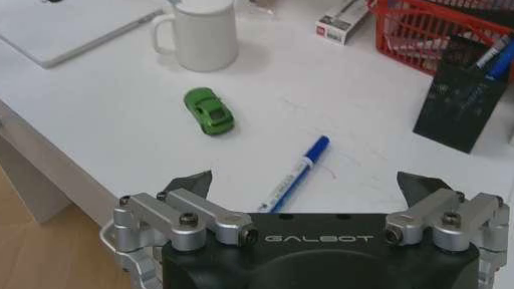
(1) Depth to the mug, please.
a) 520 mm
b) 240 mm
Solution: a
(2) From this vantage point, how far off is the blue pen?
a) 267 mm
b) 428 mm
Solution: b
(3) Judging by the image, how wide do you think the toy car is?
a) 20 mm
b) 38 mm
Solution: b
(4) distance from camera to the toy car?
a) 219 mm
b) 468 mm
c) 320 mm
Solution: b
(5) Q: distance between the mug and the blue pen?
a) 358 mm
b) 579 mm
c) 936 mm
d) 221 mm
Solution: d
